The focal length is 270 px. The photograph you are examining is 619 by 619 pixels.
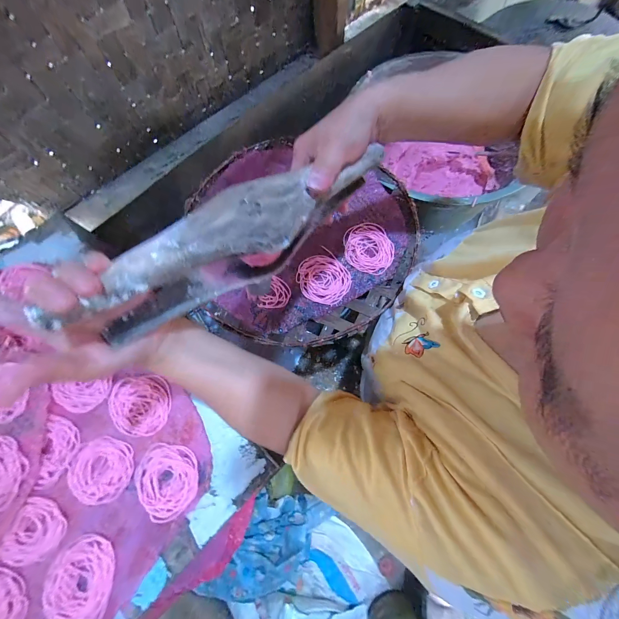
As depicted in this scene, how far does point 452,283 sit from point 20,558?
580mm

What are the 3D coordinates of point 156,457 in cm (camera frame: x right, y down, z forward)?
(-18.5, 17.9, 32.5)

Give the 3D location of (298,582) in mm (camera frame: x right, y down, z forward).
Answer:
(-44, 1064, 1052)

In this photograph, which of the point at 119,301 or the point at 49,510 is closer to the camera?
the point at 119,301

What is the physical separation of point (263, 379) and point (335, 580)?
1.27 meters

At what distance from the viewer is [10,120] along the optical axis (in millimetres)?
459

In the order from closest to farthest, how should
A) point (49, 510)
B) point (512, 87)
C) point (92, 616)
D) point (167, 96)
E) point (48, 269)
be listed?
1. point (512, 87)
2. point (92, 616)
3. point (49, 510)
4. point (48, 269)
5. point (167, 96)

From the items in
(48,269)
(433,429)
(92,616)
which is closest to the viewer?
(433,429)

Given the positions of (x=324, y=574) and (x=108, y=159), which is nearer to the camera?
(x=108, y=159)

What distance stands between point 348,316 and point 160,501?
327mm

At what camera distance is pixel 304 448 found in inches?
10.31

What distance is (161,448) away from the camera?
0.33 metres

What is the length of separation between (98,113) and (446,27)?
2.615 feet

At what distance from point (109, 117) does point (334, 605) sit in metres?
1.65

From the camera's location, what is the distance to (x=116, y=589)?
28.8cm

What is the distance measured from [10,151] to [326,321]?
0.65 meters

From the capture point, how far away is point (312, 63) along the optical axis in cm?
70.0

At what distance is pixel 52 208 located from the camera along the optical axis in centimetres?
59.3

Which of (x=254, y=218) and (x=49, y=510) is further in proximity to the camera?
(x=49, y=510)

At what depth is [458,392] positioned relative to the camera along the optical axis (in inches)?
8.46

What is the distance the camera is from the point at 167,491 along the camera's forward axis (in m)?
0.31

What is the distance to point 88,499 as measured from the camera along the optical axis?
314 millimetres

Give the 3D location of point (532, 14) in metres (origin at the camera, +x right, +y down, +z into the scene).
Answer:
(0.582, -0.769, 0.703)
